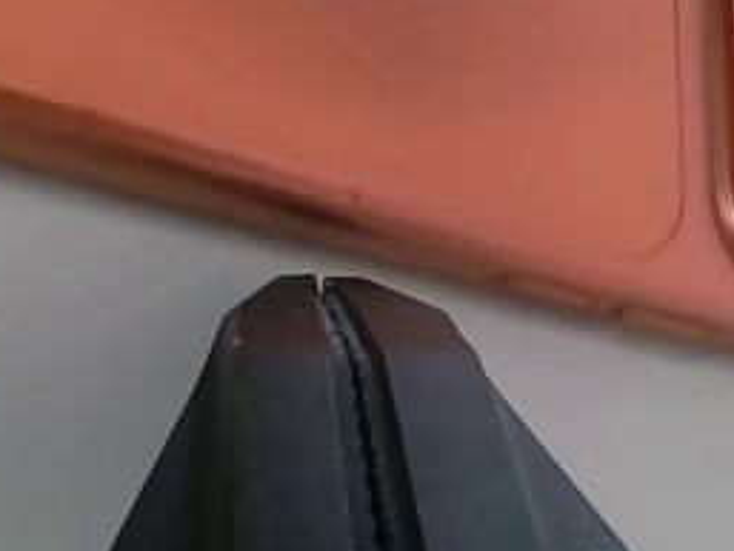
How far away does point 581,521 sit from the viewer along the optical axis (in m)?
0.07

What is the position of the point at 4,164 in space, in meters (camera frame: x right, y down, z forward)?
(-0.031, -0.010, 0.093)

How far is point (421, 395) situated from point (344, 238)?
0.03 meters

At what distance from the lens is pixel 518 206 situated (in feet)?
0.35

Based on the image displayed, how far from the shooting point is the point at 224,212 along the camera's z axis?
0.323 ft

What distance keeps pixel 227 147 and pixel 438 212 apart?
20 mm

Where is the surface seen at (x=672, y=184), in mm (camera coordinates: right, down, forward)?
(31, -9, 118)

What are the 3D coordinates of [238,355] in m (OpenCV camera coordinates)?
(-0.009, 0.005, 0.075)

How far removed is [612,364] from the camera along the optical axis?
11.4 centimetres

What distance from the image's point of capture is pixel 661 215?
0.378 feet

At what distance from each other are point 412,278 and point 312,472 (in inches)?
1.61

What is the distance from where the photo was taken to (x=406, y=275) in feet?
0.34

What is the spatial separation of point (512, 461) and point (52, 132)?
4.7 centimetres

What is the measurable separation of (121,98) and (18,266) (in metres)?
0.02

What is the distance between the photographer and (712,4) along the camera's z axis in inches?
5.18

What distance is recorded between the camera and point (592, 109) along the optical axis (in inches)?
4.57

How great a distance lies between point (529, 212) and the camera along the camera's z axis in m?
0.11
